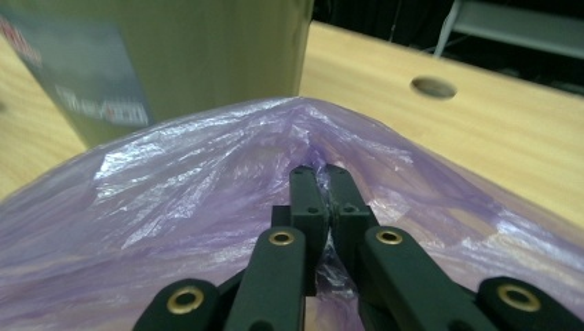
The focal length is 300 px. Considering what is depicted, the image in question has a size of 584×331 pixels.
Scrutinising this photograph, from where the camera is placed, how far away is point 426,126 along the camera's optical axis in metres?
0.292

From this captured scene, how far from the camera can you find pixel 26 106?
0.286m

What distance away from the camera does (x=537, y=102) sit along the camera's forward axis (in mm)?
334

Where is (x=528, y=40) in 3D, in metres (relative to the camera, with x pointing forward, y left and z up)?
(1.481, -1.180, 0.621)

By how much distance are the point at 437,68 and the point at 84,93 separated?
1.273 ft

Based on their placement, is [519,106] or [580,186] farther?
[519,106]

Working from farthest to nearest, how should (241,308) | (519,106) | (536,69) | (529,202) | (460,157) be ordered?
(536,69) → (519,106) → (460,157) → (529,202) → (241,308)

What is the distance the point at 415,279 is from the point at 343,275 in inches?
1.14

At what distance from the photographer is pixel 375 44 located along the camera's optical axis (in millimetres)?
433

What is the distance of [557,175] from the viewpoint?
0.248 m

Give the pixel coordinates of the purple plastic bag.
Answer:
(208,200)

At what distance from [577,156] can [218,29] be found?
323 mm

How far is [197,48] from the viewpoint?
14.3cm

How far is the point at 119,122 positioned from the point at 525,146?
33.0 cm

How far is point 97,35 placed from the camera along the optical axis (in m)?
0.127

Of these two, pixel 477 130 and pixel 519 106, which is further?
pixel 519 106

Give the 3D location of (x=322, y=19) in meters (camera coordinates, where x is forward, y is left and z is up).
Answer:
(1.723, -0.183, 0.839)

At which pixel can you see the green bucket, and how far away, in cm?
(171, 57), 14.1 cm

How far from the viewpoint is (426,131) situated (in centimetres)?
28.5
